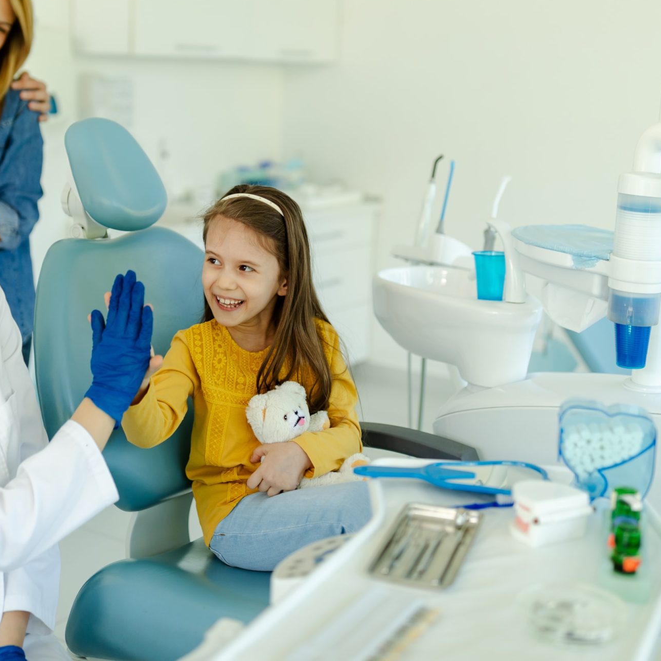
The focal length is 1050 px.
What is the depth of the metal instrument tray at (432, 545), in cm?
104.7
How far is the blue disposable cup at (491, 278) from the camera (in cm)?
178.5
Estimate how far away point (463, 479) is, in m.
1.197
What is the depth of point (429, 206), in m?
2.209
